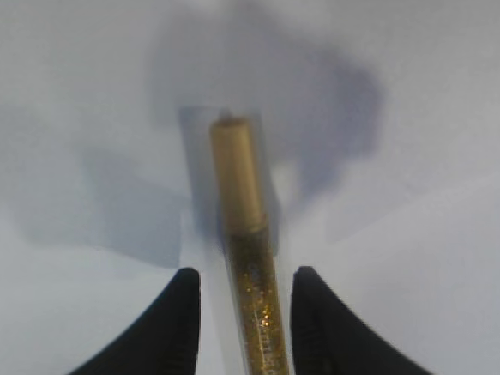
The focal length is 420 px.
Measured from the camera, the tube located at (251,278) is thirteen centimetres away.
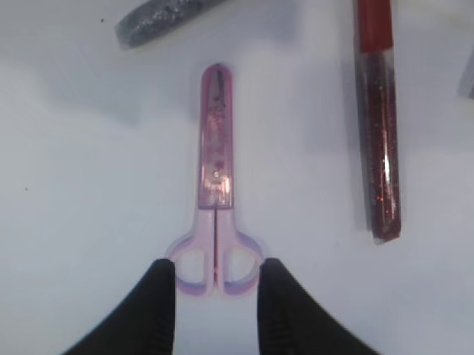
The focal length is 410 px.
Measured from the camera, the red glue stick is nineteen centimetres away.
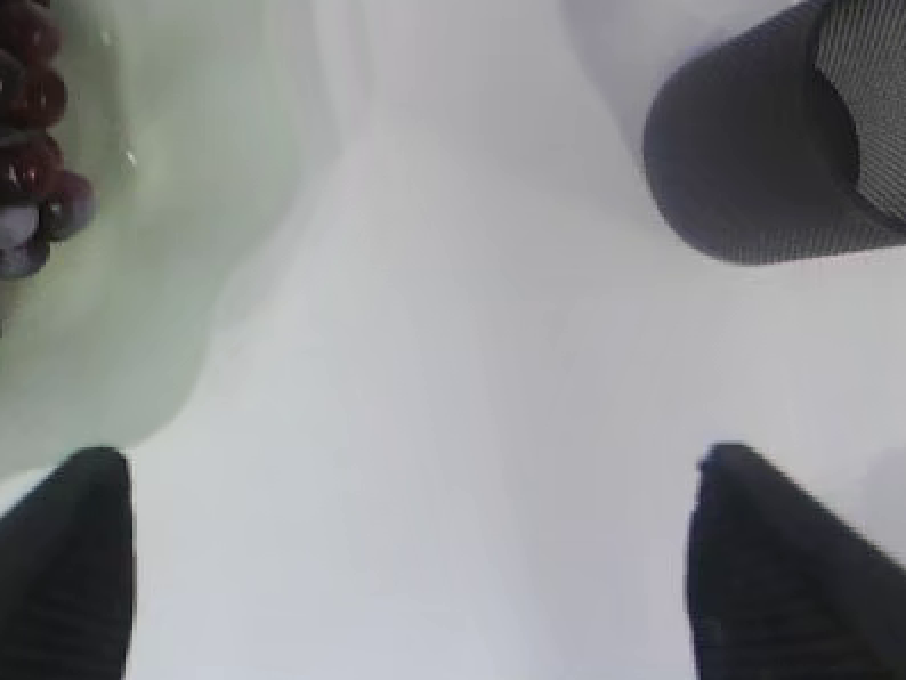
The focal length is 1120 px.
Measured from the camera, the pale green wavy plate located at (213,172) is thirty-three centimetres away.
